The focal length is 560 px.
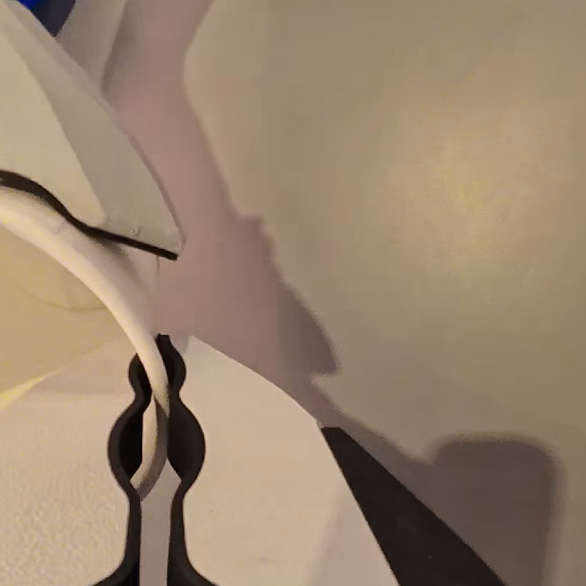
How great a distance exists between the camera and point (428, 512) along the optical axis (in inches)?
3.28

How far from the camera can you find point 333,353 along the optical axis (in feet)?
0.961

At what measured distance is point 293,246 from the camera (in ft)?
0.990

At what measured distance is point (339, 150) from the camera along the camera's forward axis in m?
0.299

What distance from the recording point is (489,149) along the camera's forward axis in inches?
11.15

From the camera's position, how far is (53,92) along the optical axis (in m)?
0.099

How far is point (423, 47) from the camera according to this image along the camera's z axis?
29.3 cm
